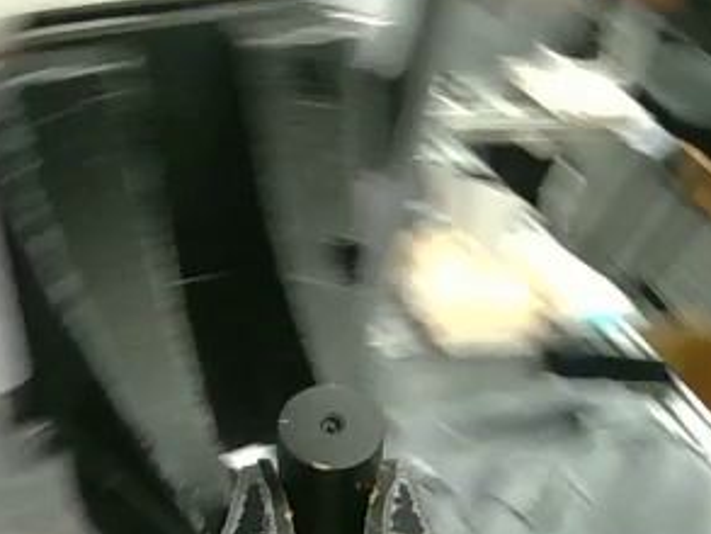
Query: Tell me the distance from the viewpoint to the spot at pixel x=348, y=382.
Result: 0.170 m
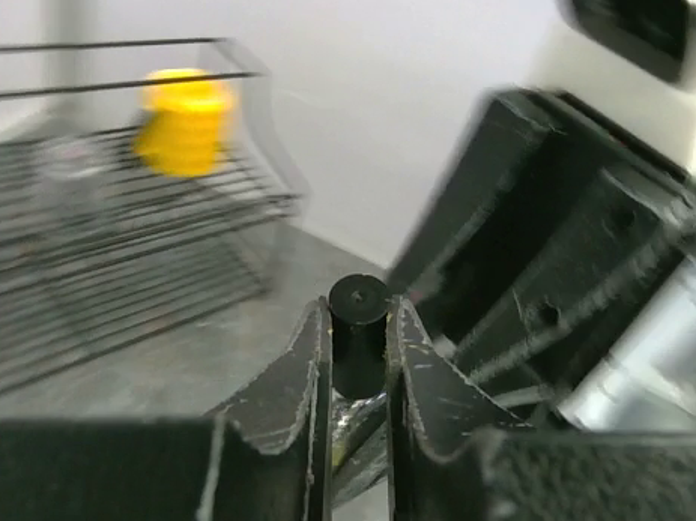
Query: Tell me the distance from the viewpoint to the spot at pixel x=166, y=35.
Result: 0.805 m
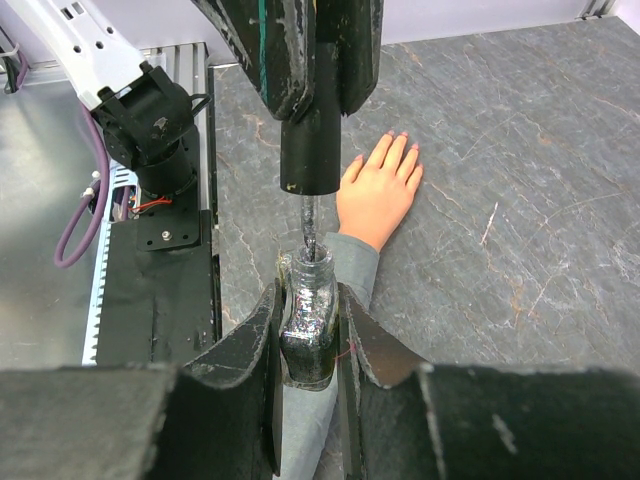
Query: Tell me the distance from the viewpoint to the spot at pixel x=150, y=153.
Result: 0.382 m
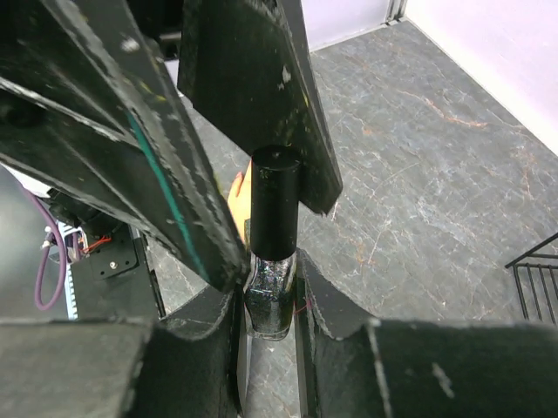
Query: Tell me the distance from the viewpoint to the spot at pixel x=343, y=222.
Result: 0.552 m
